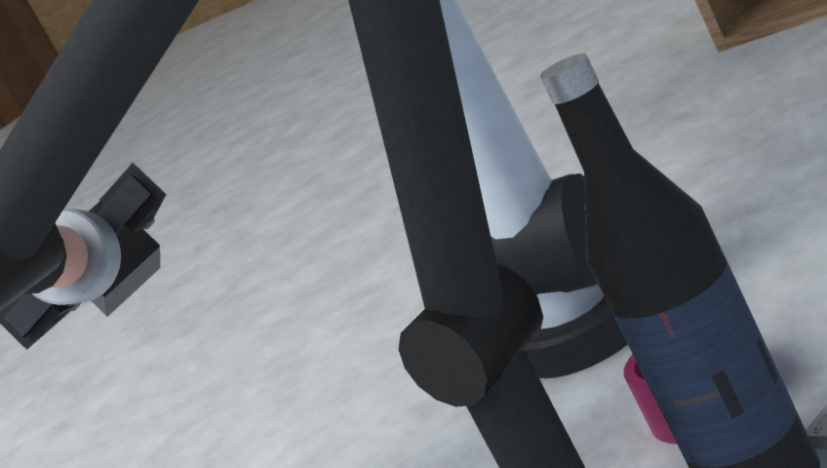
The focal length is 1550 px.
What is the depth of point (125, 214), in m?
1.04
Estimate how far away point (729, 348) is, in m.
0.92
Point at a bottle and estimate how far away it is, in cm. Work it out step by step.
Position in the image: (675, 295)
Edge pixels: (608, 302), (721, 249)
Size in pixels = √((721 − 608)² + (302 − 249)²) = 125 px
Actual size ≈ 7.4 cm
Depth = focal length × actual size ÷ size in pixels = 1550 × 7.4 ÷ 125 = 91.8 cm
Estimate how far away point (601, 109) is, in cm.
89.7
